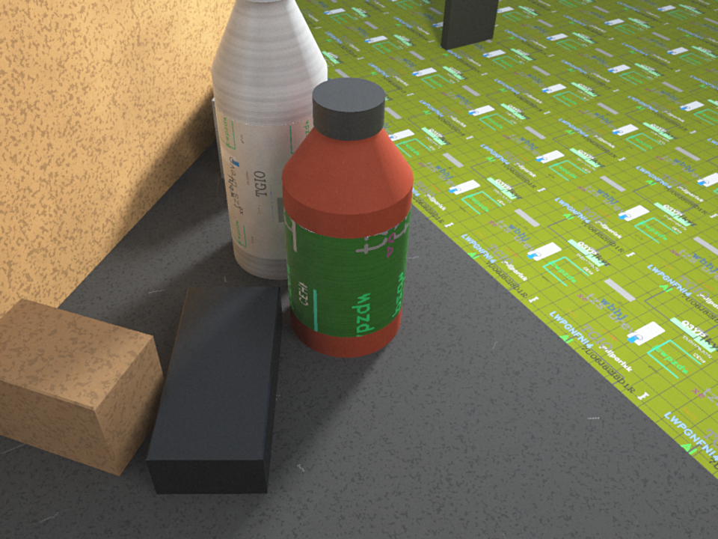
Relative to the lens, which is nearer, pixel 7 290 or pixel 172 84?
pixel 7 290

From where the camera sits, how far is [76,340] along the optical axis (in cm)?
28.6

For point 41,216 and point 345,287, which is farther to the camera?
point 41,216

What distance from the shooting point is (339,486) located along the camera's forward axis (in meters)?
0.29

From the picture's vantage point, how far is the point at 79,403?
26.2 cm

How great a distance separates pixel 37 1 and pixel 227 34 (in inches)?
3.31

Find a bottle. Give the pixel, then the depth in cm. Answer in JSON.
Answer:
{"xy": [346, 223], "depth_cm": 28.7}

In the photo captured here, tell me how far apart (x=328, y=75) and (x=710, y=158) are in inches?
41.27

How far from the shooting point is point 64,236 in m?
0.36

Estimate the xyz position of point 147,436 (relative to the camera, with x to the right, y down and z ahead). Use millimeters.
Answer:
(-95, 75, 306)

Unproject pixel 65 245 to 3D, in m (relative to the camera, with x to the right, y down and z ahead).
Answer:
(-0.155, -0.013, 0.360)

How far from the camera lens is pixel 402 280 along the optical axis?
0.34 m

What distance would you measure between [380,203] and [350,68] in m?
1.84

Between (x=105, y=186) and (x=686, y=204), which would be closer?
(x=105, y=186)

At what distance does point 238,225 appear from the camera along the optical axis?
37.1cm

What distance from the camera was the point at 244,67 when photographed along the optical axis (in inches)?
12.15

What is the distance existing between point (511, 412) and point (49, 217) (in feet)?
0.81

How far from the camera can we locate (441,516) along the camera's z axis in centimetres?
28.0
